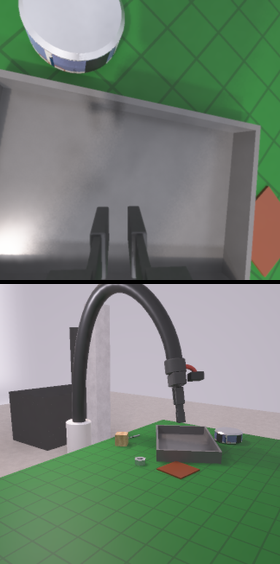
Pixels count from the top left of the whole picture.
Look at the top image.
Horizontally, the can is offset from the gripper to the left.
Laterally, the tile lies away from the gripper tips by 181 mm to the right.
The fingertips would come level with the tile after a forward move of 100 mm.
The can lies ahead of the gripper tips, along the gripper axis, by 42 mm.
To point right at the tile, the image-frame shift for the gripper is down.
